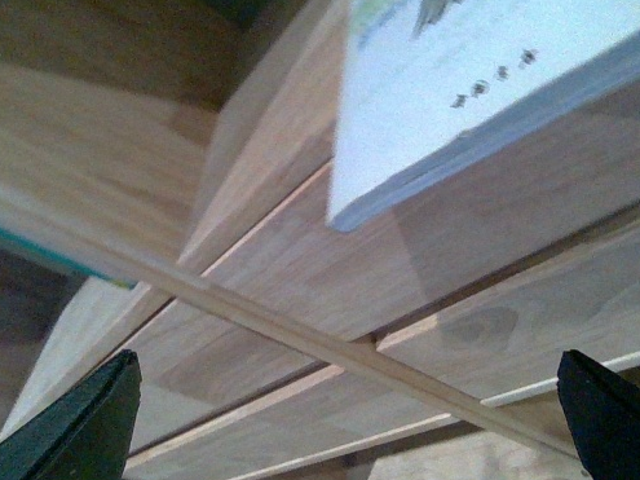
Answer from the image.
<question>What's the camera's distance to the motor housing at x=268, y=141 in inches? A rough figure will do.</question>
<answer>I don't see the motor housing anywhere in the frame.</answer>
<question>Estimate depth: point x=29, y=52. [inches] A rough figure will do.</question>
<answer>That's 14 inches.</answer>
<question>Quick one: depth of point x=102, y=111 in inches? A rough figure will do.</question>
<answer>It's roughly 14 inches from the lens.</answer>
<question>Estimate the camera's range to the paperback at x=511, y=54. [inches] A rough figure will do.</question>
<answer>Approximately 5 inches.</answer>
